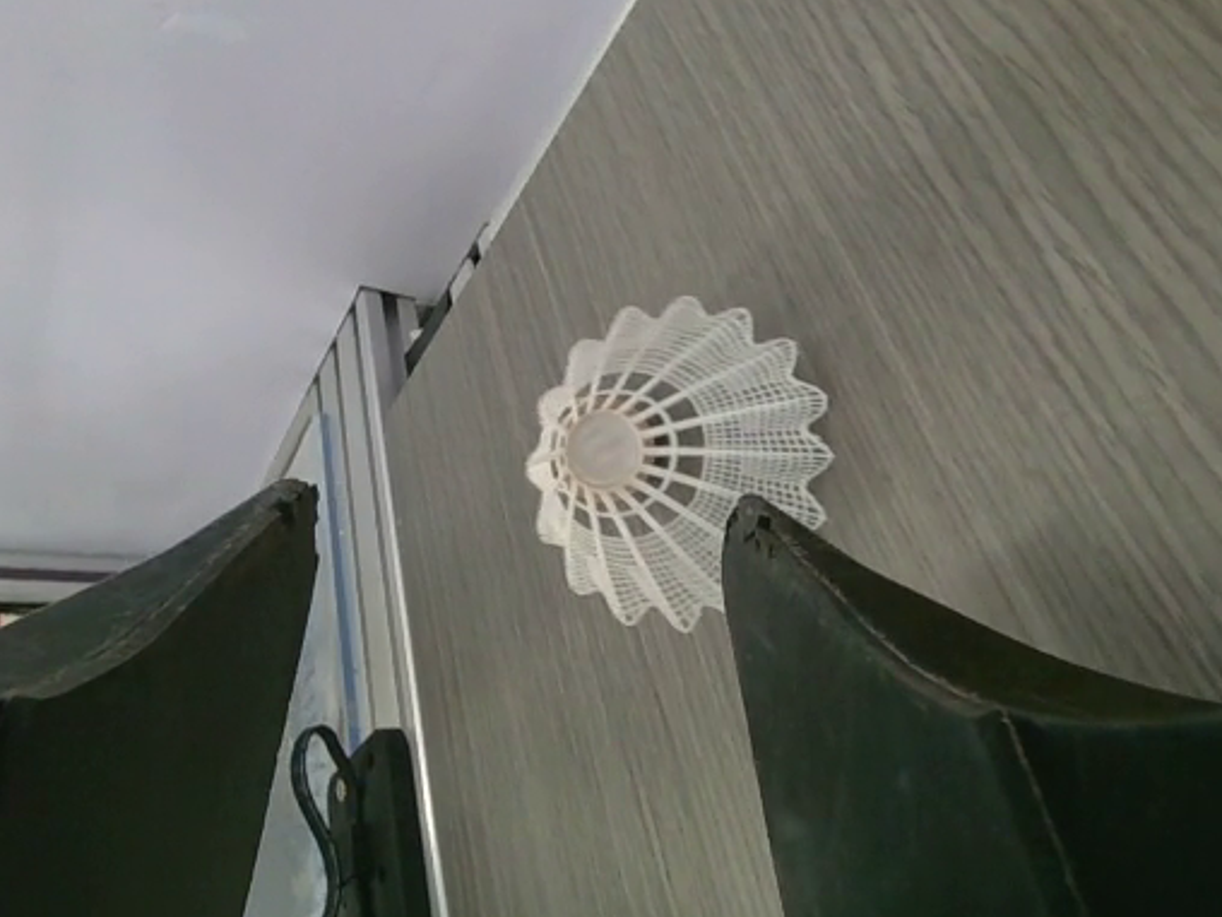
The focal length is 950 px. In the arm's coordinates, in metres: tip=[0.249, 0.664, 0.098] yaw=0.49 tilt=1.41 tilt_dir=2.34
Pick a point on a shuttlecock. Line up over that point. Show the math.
Shuttlecock: pixel (677, 417)
Spot straight below the gripper: (834, 554)
Gap right in the picture ≈ -0.015 m
Gap up in the picture ≈ 0.029 m
Picture right, in the arm's axes = (cos(yaw), sin(yaw)) = (cos(0.49), sin(0.49)) = (0.882, 0.471)
Picture up, in the arm's axes = (-sin(yaw), cos(yaw)) = (-0.471, 0.882)
Move = gap right · picture right + gap up · picture up = -0.015 · (0.882, 0.471) + 0.029 · (-0.471, 0.882) = (-0.027, 0.019) m
Goal = tip + move = (0.249, 0.664) + (-0.027, 0.019) = (0.222, 0.683) m
Distance to move = √((-0.027)² + 0.019²) = 0.033 m
Lined up before moving (within 0.02 m)? 0.033 ≥ 0.02, so no
